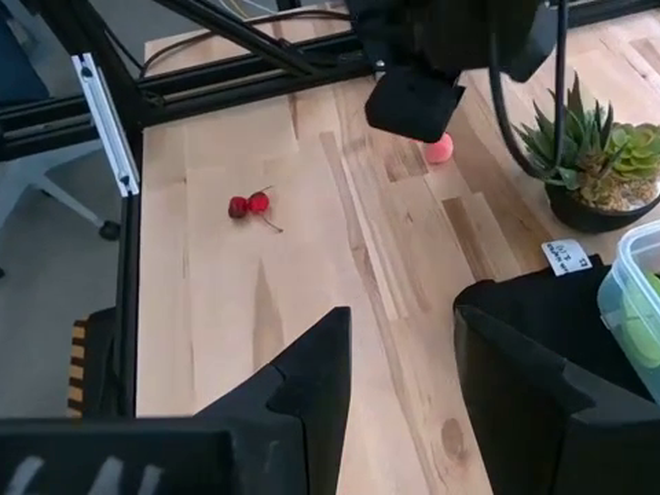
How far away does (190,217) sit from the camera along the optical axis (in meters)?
0.49

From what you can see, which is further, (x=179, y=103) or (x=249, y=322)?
(x=179, y=103)

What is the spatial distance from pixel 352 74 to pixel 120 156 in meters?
0.29

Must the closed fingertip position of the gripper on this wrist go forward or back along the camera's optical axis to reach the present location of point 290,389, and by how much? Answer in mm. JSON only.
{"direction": "back", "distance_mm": 42}

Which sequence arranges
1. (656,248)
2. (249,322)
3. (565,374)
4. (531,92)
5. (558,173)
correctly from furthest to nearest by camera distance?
(531,92)
(249,322)
(558,173)
(656,248)
(565,374)

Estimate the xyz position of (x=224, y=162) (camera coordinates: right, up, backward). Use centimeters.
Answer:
(-12.1, 9.8, -52.7)

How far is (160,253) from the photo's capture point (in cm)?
47.1

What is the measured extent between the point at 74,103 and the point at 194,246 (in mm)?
285

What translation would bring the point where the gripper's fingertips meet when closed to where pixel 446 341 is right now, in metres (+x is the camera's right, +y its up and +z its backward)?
(0.081, -0.063, -0.270)

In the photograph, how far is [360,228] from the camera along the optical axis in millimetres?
452

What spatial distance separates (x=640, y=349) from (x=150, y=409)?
0.39 metres

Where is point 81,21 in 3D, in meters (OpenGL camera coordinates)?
(-0.250, 0.229, -0.469)

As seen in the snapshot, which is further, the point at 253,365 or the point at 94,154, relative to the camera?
the point at 94,154

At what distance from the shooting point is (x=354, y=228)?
45.3cm

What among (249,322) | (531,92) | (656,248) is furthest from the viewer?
(531,92)

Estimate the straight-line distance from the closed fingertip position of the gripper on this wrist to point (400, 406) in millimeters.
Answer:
273

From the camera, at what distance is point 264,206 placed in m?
0.47

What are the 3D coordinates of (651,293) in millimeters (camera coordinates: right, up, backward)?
(214, -31, -279)

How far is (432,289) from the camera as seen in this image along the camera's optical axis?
0.41m

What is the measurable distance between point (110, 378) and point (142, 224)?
6.50 inches

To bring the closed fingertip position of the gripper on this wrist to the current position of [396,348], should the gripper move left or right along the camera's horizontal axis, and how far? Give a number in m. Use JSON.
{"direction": "right", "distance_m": 0.038}

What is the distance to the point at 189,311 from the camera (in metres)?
0.43

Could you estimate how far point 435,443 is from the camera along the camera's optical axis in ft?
1.11

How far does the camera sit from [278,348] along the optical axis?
1.305 ft

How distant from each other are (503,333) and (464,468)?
0.953ft

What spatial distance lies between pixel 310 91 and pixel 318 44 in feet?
0.24

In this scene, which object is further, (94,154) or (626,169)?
(94,154)
